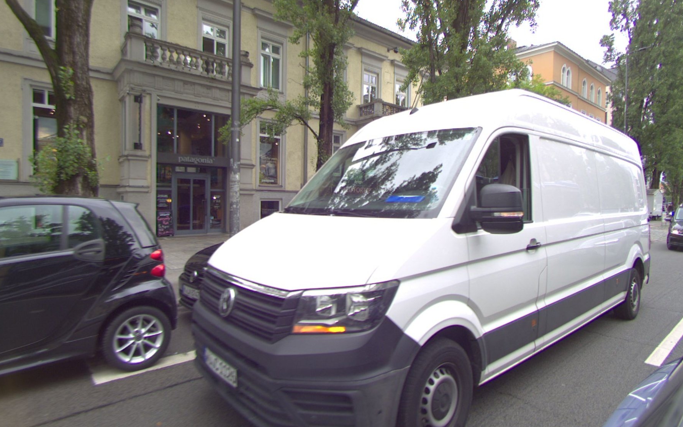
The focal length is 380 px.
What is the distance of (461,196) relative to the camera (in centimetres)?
252

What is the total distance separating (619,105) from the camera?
113 ft

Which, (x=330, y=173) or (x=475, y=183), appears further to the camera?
(x=330, y=173)

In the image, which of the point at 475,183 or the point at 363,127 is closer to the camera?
the point at 475,183

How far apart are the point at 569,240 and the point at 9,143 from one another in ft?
49.4

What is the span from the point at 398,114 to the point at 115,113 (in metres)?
13.4

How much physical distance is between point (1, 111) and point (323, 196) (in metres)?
13.2

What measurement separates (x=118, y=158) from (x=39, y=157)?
6741 mm

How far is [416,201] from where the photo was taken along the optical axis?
8.41ft

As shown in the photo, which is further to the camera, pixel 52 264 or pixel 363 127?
pixel 363 127

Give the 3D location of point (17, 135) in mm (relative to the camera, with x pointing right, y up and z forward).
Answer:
(-10205, 2386, 11803)

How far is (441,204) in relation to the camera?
2.40 meters

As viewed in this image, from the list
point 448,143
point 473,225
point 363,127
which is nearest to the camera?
point 473,225

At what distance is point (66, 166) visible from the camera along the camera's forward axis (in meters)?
7.34

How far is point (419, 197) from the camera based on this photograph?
98.2 inches

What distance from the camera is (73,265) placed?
313 centimetres

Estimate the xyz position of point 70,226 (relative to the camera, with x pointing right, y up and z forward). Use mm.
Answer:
(-2279, -106, 3175)

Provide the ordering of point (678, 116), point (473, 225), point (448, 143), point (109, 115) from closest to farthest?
point (473, 225), point (448, 143), point (109, 115), point (678, 116)

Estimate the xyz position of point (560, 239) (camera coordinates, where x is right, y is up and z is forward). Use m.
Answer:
(1.94, -0.22, 3.40)

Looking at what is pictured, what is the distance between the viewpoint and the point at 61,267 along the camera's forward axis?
3096 mm

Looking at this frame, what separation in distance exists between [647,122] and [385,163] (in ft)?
128

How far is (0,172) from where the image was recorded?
37.9 feet

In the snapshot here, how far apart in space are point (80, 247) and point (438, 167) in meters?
2.96
